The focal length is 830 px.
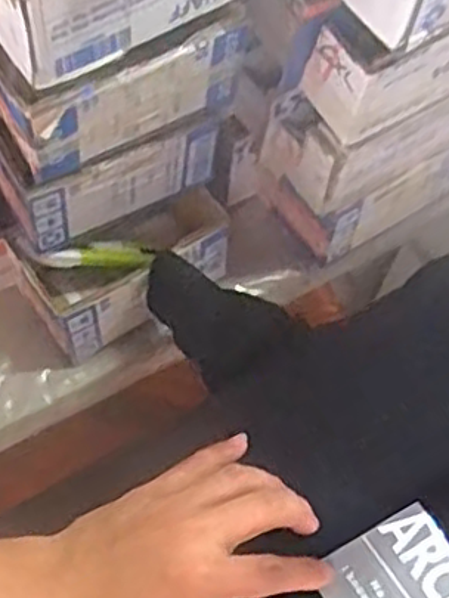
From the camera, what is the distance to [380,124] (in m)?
0.592

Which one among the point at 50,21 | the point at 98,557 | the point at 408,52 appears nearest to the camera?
the point at 98,557

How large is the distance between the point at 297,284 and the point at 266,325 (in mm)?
167

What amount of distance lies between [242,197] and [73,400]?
24.1 cm

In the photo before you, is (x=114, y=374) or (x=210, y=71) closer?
(x=210, y=71)

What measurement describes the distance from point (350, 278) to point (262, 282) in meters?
0.117

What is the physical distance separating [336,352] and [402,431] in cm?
7.0

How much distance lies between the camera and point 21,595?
0.393 metres

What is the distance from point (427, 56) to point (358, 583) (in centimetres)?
32.3

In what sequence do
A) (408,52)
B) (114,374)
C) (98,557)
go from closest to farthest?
1. (98,557)
2. (408,52)
3. (114,374)

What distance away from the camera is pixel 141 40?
517 mm

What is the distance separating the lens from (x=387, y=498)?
1.629ft

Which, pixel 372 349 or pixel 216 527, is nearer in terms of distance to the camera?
pixel 216 527

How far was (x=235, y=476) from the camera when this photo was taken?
0.454 meters

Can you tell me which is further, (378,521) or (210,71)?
(210,71)

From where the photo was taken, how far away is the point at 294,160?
2.123 ft

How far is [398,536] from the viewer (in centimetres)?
48.4

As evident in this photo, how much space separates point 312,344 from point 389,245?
0.269m

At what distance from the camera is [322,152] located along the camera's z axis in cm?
60.1

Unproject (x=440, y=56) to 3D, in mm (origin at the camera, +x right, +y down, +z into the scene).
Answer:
(133, -148, 562)

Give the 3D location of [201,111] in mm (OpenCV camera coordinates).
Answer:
(-17, -127, 596)

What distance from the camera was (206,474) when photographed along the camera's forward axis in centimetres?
46.2

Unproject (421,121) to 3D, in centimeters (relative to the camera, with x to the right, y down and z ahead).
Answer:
(13.8, -12.3, 63.2)
